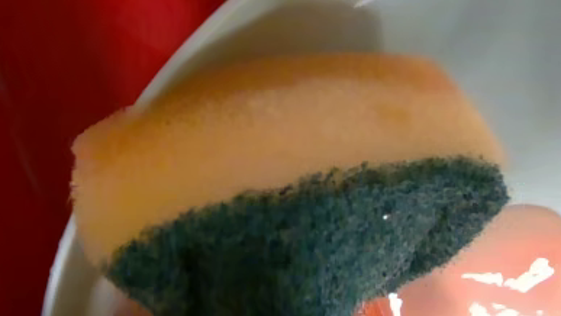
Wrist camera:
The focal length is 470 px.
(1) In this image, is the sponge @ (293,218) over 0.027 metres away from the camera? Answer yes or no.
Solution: yes
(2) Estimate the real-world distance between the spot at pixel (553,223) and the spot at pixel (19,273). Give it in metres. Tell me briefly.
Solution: Estimated: 0.110 metres.
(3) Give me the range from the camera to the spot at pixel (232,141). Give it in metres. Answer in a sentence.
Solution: It's about 0.071 metres away.
